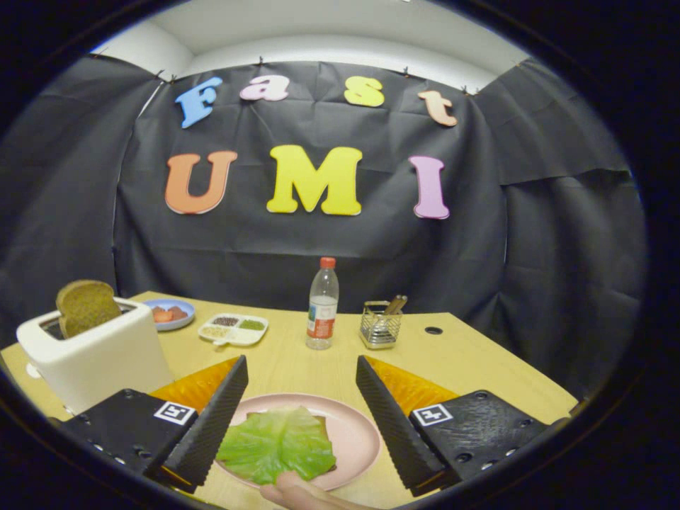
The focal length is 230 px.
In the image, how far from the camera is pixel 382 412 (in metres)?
0.08

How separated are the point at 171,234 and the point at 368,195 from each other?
824mm

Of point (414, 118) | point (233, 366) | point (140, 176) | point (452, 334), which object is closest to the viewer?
point (233, 366)

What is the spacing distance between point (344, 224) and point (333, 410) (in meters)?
0.73

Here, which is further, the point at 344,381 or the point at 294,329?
the point at 294,329

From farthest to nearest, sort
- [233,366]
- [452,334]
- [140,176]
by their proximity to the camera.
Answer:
[140,176], [452,334], [233,366]

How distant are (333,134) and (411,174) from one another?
14.84 inches

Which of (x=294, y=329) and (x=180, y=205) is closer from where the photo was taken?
(x=294, y=329)

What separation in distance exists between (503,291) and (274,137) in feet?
4.25

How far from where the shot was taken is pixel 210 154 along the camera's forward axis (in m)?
0.77

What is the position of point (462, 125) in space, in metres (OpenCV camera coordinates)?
(0.666, -0.763, 0.859)

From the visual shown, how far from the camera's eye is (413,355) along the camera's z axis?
480 millimetres

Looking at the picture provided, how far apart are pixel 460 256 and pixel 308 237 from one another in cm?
65.7

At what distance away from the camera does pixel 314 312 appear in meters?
0.48

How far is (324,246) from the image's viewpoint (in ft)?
2.83

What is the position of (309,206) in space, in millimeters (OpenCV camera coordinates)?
(-112, -214, 853)

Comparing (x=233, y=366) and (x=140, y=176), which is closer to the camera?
(x=233, y=366)

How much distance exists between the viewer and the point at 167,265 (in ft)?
2.43

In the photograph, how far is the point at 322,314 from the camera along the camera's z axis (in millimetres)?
473

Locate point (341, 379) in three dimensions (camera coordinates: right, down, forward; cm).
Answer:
(0.9, 26.5, 36.6)

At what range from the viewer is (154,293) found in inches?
25.76

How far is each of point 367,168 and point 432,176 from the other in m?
0.29

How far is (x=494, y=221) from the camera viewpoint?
879 mm
